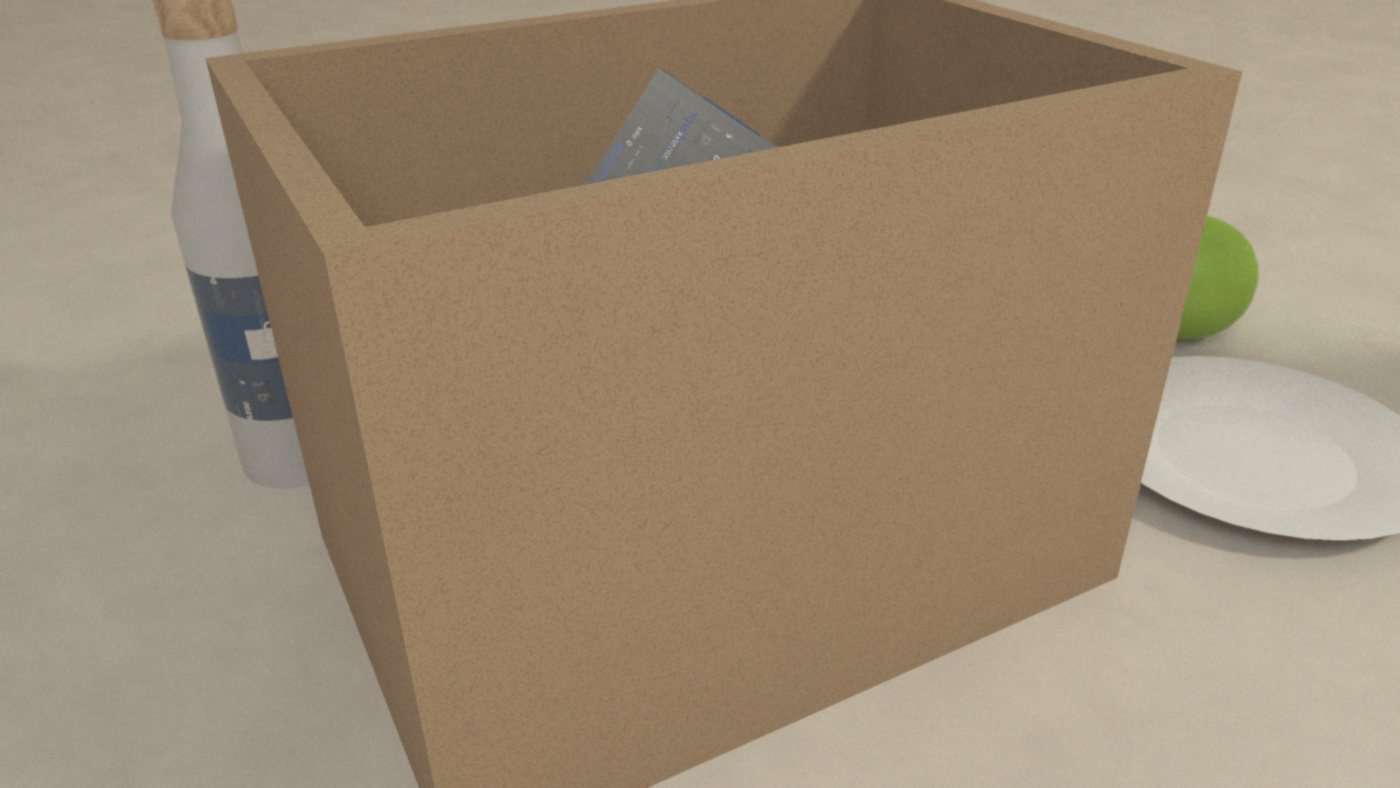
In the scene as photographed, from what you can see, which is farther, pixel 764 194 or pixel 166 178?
pixel 166 178

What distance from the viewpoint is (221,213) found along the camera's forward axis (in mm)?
466

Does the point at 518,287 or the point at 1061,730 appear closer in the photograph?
the point at 518,287

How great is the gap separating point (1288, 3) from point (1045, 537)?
135.0 centimetres

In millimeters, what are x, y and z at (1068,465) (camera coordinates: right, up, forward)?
(142, -28, 417)

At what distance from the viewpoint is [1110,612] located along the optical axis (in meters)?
0.46

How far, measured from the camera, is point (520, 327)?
273 millimetres

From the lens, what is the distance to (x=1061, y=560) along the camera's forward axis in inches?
17.57

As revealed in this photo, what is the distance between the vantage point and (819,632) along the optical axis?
15.35 inches

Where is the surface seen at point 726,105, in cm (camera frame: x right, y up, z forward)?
(1.2, 13.0, 49.0)

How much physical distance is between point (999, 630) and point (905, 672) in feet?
0.16

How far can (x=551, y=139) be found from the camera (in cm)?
45.7

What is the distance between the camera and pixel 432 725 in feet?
1.05

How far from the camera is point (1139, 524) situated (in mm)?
507

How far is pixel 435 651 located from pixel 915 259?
18.2 centimetres

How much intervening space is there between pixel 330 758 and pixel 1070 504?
0.977 ft

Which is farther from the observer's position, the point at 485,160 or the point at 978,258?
the point at 485,160
